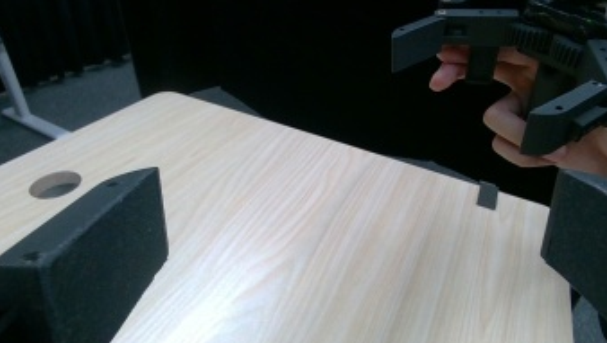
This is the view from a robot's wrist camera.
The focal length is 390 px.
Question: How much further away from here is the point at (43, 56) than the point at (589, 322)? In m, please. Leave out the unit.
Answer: 1.247

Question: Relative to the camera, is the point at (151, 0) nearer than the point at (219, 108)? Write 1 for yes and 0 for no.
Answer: 0

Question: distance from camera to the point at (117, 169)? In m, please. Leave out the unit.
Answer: 0.471

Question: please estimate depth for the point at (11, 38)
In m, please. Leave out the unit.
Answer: 2.122

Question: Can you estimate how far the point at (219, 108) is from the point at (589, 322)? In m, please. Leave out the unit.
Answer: 1.135

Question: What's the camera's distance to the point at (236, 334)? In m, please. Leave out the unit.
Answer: 0.305

